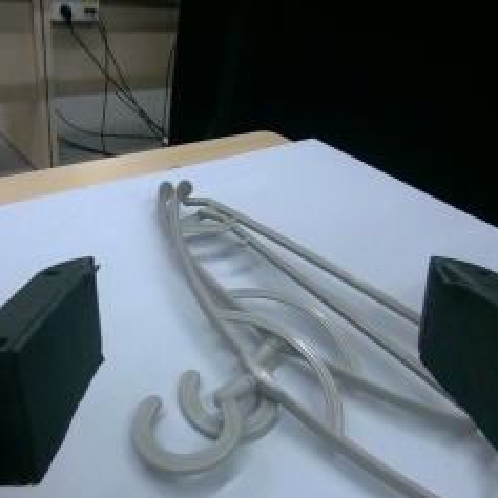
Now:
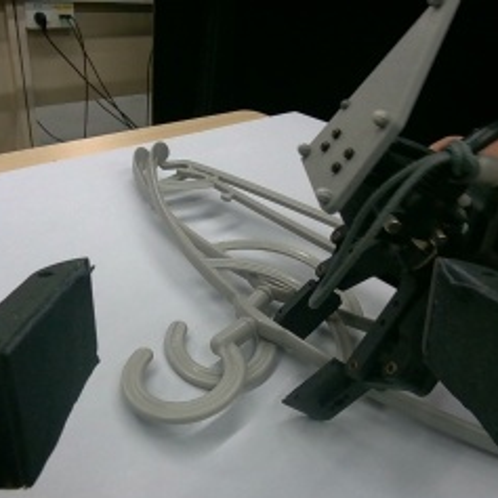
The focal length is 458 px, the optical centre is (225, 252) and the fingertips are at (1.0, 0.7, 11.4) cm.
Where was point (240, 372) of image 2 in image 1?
[237, 429]
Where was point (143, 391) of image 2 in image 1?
[152, 442]
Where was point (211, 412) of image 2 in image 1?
[213, 466]
